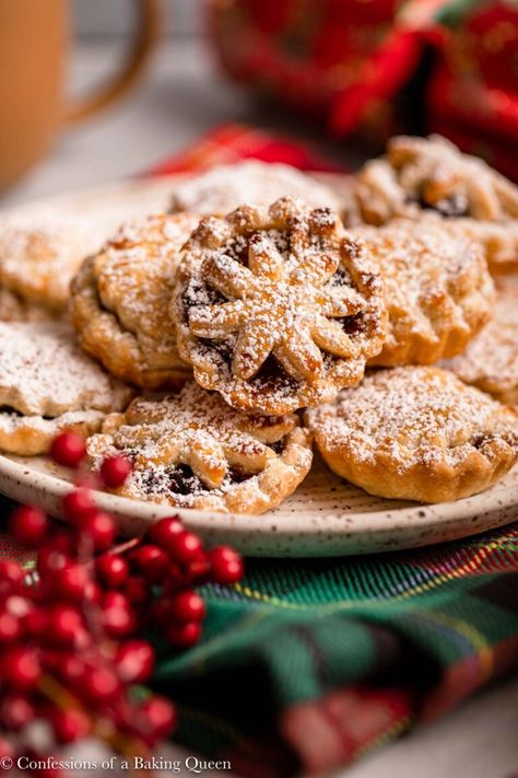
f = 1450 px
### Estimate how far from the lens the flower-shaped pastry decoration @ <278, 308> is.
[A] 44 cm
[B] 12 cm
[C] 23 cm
A

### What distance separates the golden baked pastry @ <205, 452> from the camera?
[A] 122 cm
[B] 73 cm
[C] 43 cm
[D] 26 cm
C

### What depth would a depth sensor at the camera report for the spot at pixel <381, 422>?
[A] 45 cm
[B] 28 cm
A

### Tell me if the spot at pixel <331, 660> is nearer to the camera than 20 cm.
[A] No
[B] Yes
A

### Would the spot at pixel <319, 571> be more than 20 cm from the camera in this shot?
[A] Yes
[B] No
A

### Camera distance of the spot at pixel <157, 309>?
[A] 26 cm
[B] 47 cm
B

